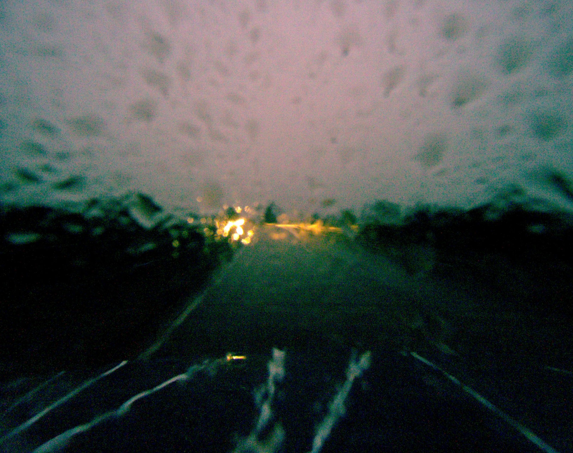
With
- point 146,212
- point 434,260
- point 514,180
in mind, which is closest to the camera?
point 434,260

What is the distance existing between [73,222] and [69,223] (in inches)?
25.3

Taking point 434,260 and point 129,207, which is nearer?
point 434,260

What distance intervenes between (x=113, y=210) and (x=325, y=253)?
2925 inches

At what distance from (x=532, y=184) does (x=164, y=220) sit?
255 feet

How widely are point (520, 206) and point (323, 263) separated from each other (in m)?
29.1

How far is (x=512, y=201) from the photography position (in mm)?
28385

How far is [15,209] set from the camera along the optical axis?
1764 cm

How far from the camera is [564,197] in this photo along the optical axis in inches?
945

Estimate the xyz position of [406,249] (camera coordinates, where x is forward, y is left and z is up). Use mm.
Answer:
(12190, -5493, -1040)

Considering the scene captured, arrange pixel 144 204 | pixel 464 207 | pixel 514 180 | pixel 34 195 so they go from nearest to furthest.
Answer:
pixel 34 195, pixel 514 180, pixel 464 207, pixel 144 204

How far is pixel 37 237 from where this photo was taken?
57.8ft

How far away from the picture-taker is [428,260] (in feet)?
30.9

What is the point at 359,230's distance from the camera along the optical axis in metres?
21.4

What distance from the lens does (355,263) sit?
9315mm

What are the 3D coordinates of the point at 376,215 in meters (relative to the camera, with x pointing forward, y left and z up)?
(59.62, -20.31, 2.48)

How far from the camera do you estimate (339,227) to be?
26473 millimetres

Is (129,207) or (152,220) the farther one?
(152,220)

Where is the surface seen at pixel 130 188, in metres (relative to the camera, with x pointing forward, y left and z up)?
(63.02, 38.47, 9.20)

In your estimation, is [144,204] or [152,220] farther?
[152,220]

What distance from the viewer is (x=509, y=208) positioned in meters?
29.0

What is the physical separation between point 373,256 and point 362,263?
1259 mm

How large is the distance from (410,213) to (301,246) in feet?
185
